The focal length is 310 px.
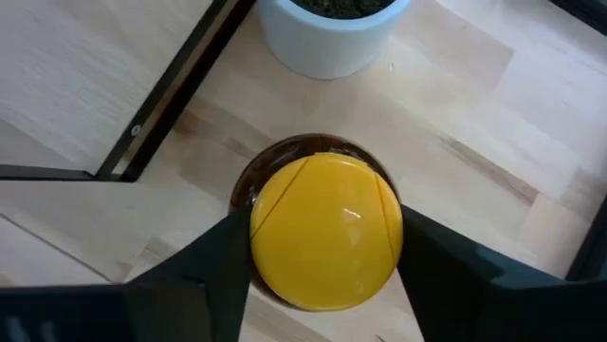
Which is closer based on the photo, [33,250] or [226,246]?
[226,246]

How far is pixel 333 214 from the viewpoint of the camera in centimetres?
8.9

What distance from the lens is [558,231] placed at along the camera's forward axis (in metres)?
0.23

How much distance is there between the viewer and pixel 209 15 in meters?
0.19

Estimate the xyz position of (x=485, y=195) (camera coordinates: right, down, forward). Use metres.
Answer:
(0.138, 0.017, 0.229)

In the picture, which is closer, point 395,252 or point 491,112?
point 395,252

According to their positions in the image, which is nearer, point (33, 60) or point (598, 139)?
point (33, 60)

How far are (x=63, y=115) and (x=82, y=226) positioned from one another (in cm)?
8.3

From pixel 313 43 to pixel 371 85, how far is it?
0.07 meters

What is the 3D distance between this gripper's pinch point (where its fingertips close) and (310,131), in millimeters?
130

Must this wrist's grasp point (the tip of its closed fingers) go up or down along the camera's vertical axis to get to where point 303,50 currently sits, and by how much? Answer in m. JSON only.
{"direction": "up", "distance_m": 0.092}

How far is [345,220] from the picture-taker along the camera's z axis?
3.49 inches

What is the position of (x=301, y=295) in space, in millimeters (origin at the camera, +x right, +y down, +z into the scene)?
(1, 35, 89)

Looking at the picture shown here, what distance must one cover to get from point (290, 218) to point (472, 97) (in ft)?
0.69

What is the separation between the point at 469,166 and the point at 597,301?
211mm

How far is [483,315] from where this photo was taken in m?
0.06

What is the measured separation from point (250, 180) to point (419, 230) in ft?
0.21

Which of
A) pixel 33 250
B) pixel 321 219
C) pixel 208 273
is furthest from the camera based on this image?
pixel 33 250

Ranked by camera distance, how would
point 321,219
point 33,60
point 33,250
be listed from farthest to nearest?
point 33,250 > point 33,60 > point 321,219

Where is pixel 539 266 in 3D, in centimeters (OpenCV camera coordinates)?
(17.7, 7.0, 22.6)

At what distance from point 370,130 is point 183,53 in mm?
136

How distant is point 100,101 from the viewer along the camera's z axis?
0.596 ft

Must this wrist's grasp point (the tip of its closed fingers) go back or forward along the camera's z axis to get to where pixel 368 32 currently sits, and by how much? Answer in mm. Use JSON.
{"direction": "forward", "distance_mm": 59}

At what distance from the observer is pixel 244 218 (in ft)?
0.31

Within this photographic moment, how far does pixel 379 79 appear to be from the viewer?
0.767 ft

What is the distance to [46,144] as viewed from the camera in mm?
180

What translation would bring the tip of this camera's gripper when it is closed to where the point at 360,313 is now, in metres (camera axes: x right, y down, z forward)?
(0.033, 0.083, 0.111)
